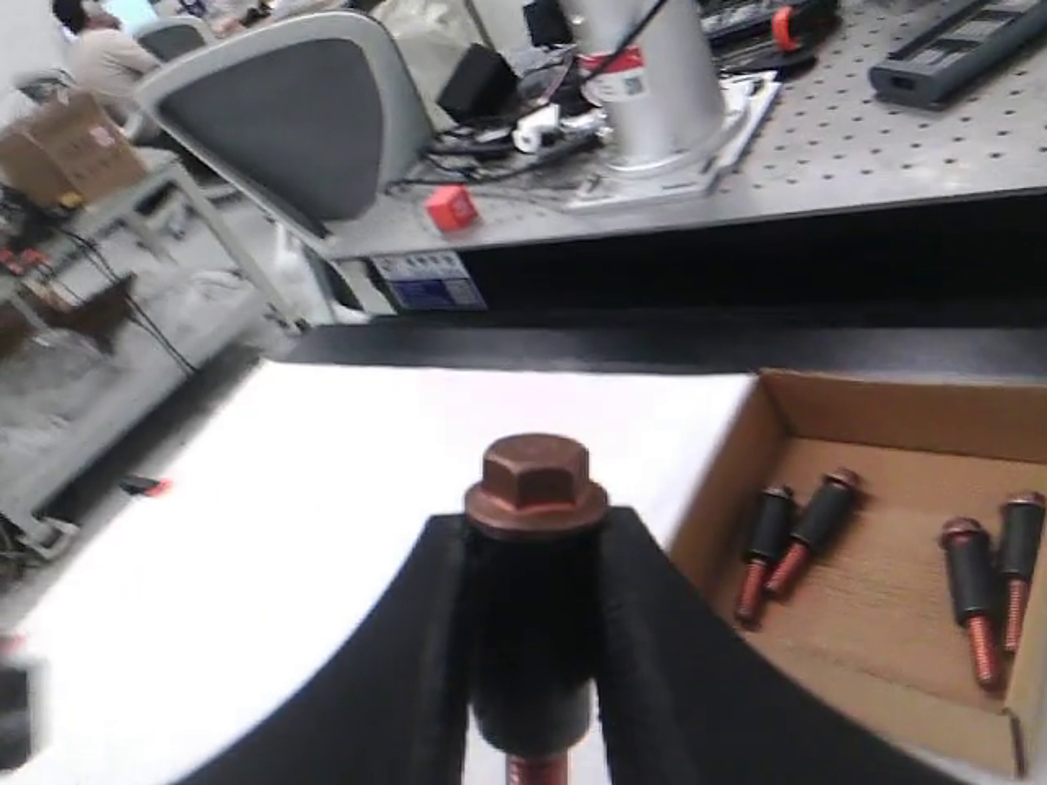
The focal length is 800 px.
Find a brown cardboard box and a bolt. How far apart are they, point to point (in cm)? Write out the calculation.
Brown cardboard box: pixel (67, 151), depth: about 211.9 cm
Bolt: pixel (966, 540), depth: about 36.2 cm
Gap across the image: about 153.1 cm
Depth gap = 211.9 - 36.2 = 175.7 cm
Distance = sqrt(gap across the image^2 + depth gap^2) = sqrt(153.1^2 + 175.7^2) = 233.0 cm
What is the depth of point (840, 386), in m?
0.426
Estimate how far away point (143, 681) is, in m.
0.524
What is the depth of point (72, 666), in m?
0.566
